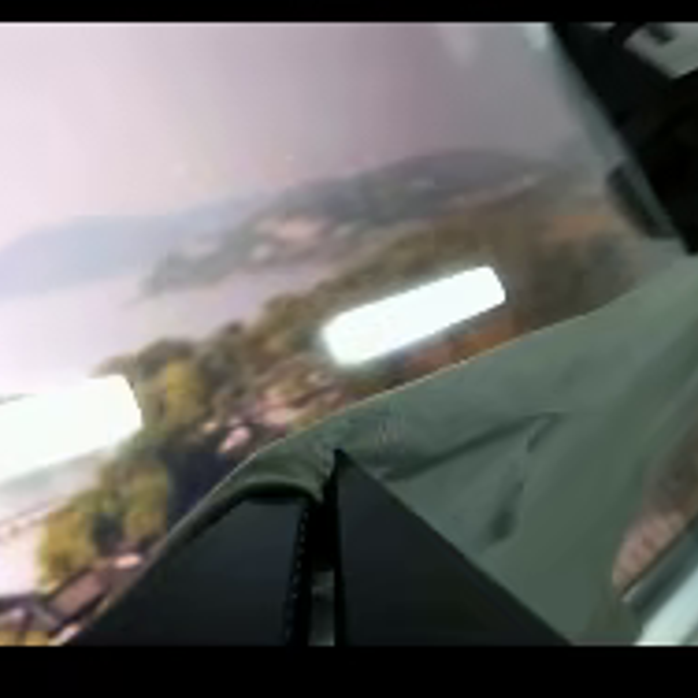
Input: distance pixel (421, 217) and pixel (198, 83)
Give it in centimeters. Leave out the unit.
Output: 25.3
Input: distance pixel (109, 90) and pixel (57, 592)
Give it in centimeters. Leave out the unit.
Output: 39.0
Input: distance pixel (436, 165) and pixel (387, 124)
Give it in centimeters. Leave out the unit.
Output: 6.8
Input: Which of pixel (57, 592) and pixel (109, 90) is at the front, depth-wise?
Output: pixel (57, 592)
